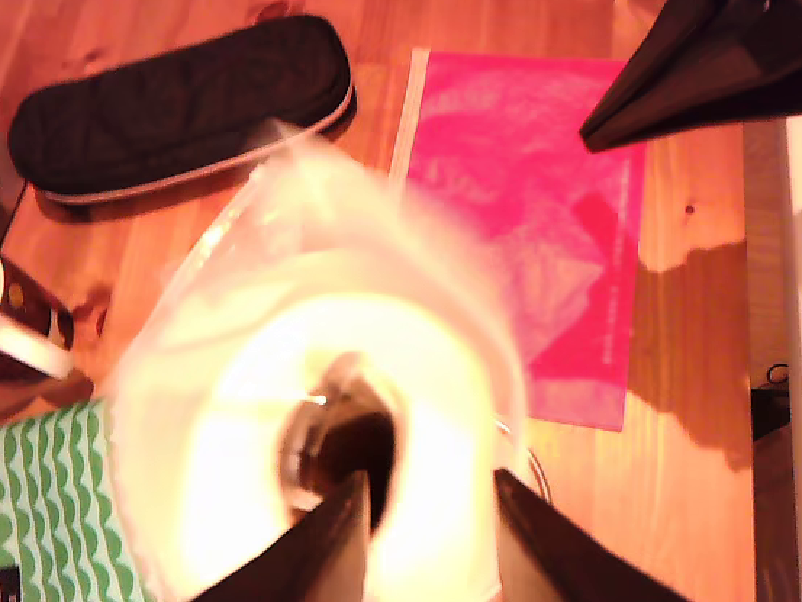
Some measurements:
the black case at pixel 176,116 est. width ... 8.7 centimetres
the black case at pixel 176,116 measured length ... 23.1 centimetres
depth reading for the black case at pixel 176,116 ... 43.8 centimetres
